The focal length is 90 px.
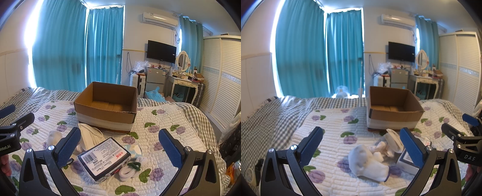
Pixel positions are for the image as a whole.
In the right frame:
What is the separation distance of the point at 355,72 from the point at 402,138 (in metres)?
2.216

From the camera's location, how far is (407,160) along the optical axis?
0.598ft

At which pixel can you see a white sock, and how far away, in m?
(367, 164), 0.184 m

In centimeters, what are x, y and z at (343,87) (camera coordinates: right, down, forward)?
(-40.4, -34.1, 213.9)

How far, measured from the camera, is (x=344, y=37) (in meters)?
1.816

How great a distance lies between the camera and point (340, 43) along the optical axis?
6.147 feet

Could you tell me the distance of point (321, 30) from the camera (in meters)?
1.492

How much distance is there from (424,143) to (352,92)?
2.194 metres

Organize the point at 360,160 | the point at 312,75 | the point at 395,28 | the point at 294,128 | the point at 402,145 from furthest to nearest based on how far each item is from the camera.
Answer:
the point at 395,28, the point at 312,75, the point at 294,128, the point at 402,145, the point at 360,160

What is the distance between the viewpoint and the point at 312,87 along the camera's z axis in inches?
58.33

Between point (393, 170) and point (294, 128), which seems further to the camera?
point (294, 128)

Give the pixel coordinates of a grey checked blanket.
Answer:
(271, 114)

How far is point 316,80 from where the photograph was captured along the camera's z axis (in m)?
1.591

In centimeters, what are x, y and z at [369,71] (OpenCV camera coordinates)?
(21.5, -70.6, 209.3)

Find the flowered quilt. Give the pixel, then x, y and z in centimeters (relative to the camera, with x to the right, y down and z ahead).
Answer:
[334, 129], at (-10.5, 11.3, 35.7)

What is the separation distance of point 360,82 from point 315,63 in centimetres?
112.6

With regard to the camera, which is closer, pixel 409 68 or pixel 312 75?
pixel 312 75

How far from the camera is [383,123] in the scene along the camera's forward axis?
12.62 inches

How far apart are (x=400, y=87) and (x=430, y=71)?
1122 millimetres

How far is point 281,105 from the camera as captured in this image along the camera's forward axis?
1.675ft
